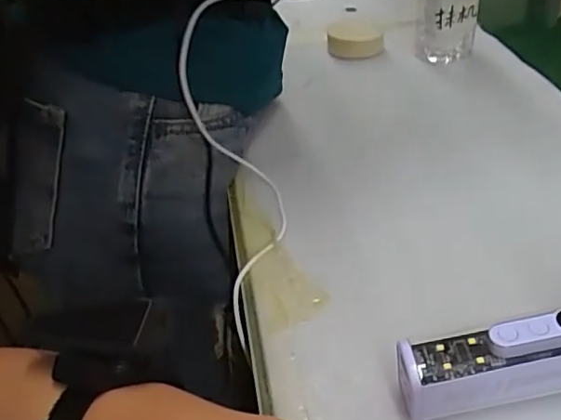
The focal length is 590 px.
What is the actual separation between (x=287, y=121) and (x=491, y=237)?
0.232 metres

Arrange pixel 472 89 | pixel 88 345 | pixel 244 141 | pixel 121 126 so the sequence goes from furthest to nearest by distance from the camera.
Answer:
pixel 472 89, pixel 244 141, pixel 121 126, pixel 88 345

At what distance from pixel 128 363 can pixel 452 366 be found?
0.509 feet

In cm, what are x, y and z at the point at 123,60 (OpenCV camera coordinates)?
(-10.9, -10.5, 43.2)

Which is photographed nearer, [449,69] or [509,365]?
[509,365]

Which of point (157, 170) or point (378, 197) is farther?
point (378, 197)

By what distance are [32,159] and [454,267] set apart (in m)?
0.383

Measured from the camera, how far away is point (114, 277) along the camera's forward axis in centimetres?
49.7

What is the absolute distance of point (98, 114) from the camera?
43.8 cm

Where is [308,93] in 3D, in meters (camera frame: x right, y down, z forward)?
(0.029, -0.117, 0.592)

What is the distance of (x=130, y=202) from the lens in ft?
1.501

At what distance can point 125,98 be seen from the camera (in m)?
0.434

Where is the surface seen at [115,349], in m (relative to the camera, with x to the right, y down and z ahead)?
(-0.077, 0.067, 0.289)

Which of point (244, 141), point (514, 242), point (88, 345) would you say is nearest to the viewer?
point (88, 345)

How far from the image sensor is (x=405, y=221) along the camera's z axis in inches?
22.71

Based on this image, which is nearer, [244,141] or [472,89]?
[244,141]

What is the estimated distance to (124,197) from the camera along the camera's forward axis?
17.98 inches

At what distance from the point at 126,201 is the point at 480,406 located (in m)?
0.297

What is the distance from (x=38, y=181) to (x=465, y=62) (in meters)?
0.443

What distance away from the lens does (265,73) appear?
1.791 ft

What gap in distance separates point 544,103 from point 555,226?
0.126 metres

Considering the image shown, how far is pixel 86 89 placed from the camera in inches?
17.23

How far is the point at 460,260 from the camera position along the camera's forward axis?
0.564m
